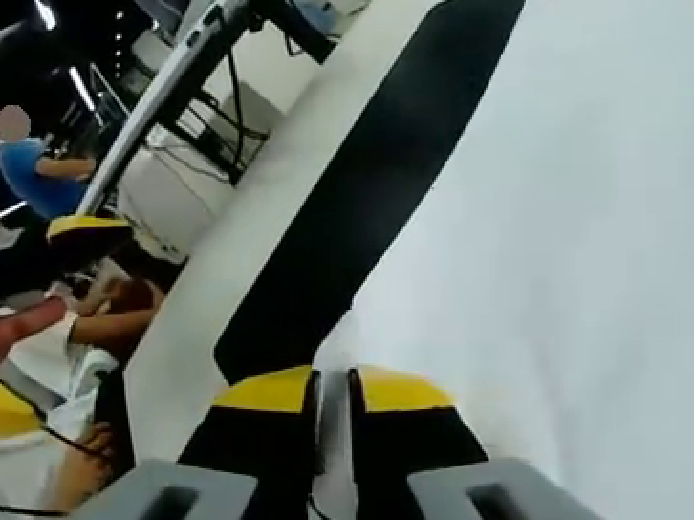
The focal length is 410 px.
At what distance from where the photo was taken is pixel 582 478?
0.244 ft

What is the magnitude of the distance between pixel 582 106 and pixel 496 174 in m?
0.046

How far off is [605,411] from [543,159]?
0.307 ft

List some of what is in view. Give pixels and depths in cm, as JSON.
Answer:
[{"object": "blank page", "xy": [616, 247], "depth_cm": 9.8}]

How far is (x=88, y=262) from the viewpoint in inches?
6.99

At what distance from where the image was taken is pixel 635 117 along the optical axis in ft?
0.354

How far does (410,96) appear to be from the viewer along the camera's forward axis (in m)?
0.236

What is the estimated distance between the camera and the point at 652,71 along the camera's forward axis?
107 millimetres

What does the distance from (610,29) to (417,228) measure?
13.0 centimetres

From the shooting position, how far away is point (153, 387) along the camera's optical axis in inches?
11.56

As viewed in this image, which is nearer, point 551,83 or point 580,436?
point 580,436

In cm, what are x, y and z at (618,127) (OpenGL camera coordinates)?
(9.6, 4.2, -11.3)

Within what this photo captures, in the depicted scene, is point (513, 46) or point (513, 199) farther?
point (513, 46)

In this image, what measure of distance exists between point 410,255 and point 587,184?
0.076 metres

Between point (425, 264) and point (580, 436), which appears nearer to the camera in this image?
point (580, 436)

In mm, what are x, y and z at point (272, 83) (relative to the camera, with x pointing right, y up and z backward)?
(-326, 771, -1631)

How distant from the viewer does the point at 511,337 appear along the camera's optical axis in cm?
11.2

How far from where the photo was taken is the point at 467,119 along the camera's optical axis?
0.183 metres
